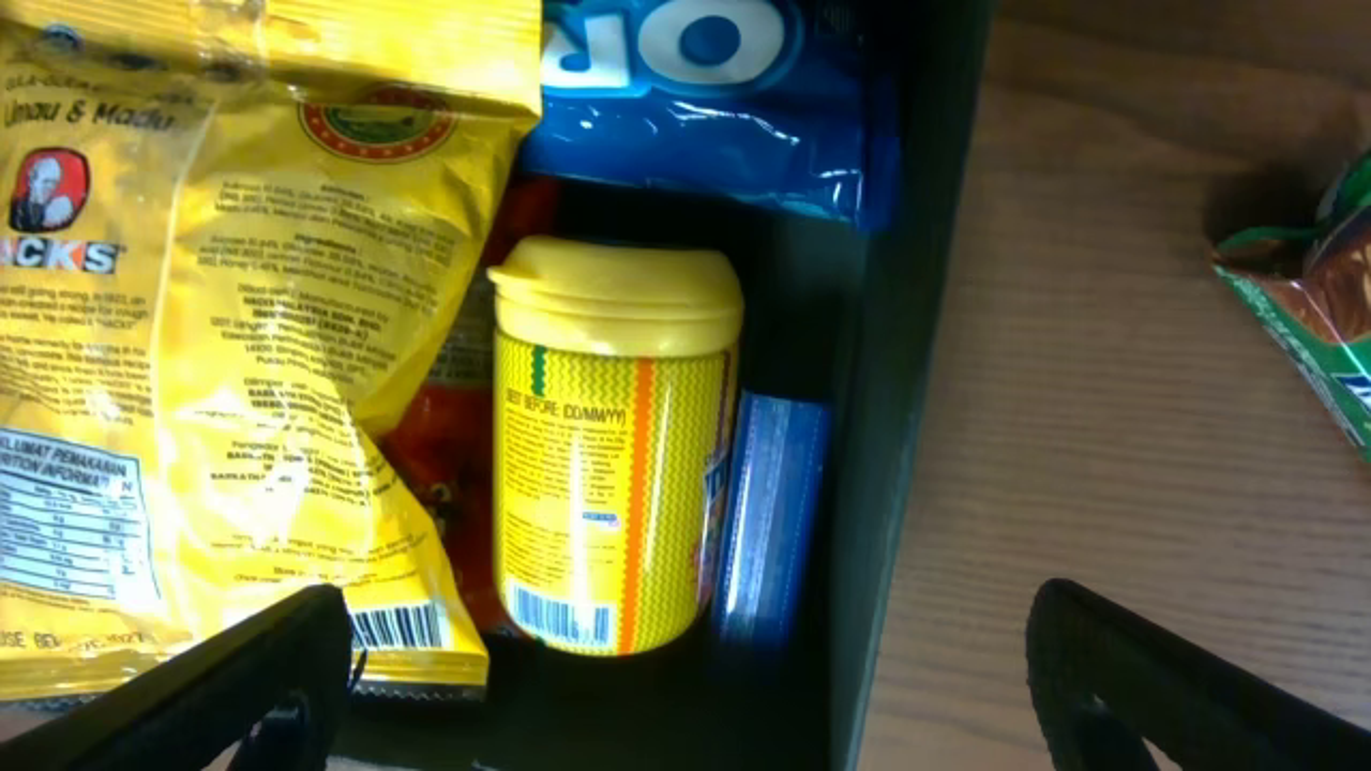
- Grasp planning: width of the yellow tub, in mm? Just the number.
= 51
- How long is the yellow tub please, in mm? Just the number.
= 89
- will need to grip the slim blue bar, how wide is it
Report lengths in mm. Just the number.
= 18
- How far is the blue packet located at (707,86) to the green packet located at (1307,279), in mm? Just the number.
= 142
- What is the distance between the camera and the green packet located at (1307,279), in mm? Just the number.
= 155
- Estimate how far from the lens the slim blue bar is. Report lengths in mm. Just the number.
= 159
